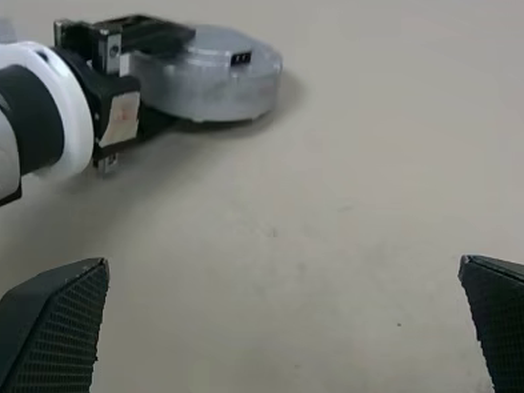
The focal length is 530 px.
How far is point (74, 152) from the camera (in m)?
0.221
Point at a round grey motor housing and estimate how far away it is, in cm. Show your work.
Position in the image: (223, 79)
Edges: (131, 73), (280, 73)
Span in pixels = 280 - 131 = 149 px
True span ~ 7.6 cm
Depth = focal length * true span / span in pixels = 530 * 7.6 / 149 = 27.0 cm
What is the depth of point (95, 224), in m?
0.255
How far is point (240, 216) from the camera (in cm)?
24.4
